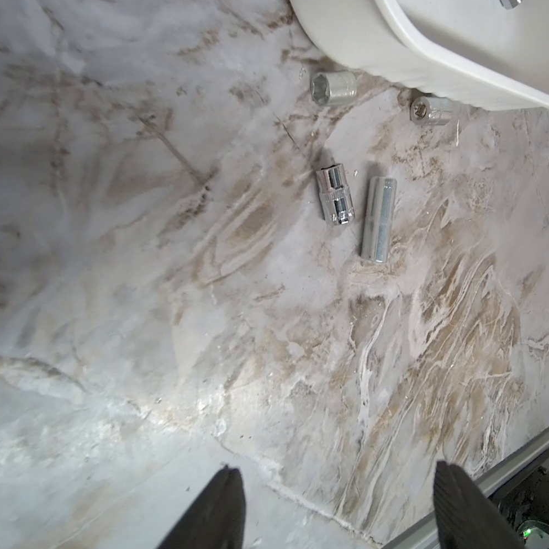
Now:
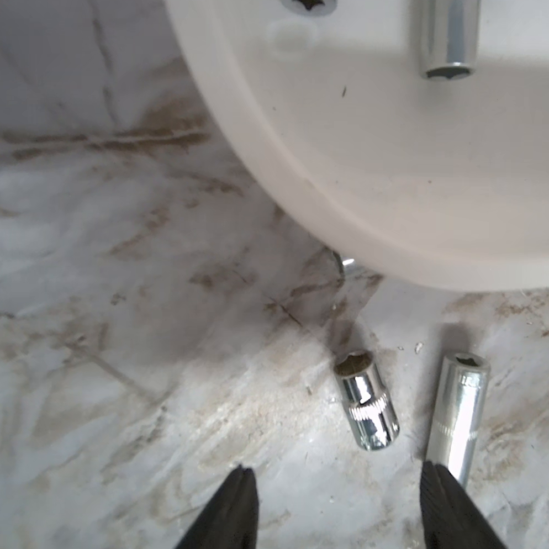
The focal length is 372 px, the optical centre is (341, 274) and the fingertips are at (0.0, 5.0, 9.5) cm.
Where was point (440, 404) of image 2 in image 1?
[370, 206]
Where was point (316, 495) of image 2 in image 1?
[300, 274]
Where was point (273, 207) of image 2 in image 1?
[282, 52]
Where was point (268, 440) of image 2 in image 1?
[273, 226]
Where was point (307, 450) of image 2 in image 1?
[295, 237]
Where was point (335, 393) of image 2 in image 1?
[312, 196]
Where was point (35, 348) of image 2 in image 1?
[115, 116]
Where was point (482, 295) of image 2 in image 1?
[386, 145]
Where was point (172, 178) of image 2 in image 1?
[222, 12]
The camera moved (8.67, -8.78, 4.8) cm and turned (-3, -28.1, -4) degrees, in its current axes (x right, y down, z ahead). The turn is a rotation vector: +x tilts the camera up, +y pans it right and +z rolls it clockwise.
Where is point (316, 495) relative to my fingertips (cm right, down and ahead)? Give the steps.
In image 1: (300, 274)
Lens distortion: small
Corrected for the turn = (300, 274) rotated by (3, 28.1, 4) degrees = (491, 257)
Shift in y = 257 - 495 = -238 px
Pixels from centre = 257 - 274 = -17 px
Depth = (focal length * move down - pixels from centre * move ahead) / shift = (372 * (-8.78) - (-17) * 4.8) / (-238) = (-3266.16 - (-81.6)) / (-238) = -3184.56 / (-238) = 13.4 cm
Right of the camera ≈ -0.9 cm
Down from the camera ≈ 7.4 cm
From the fingertips = (right, down, depth) - fingertips = (-0.9, 7.4, 13.4) - (0.0, 5.0, 9.5) = (-0.9, 2.4, 3.9) cm
Is that point where the fingertips would close? no
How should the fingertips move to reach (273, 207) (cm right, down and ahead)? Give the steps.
In image 1: (282, 52)
Lens distortion: small
Corrected for the turn = (282, 52) rotated by (3, 28.1, 4) degrees = (489, 14)
Shift in x = 489 - 273 = 216 px
Pixels from centre = 489 - 341 = 148 px
Depth = (focal length * move right - pixels from centre * move ahead) / shift = (372 * 8.67 - 148 * 4.8) / 216 = (3225.24 - 710.4) / 216 = 2514.84 / 216 = 11.6 cm
Right of the camera = (x - centre x) * depth / focal length = (273 - 341) * 11.6 / 372 = -2.1 cm
Down from the camera = (y - centre y) * depth / focal length = (207 - 274) * 11.6 / 372 = -2.1 cm
From the fingertips = (right, down, depth) - fingertips = (-2.1, -2.1, 11.6) - (0.0, 5.0, 9.5) = (-2.1, -7.1, 2.1) cm
Is that point where the fingertips would close? no
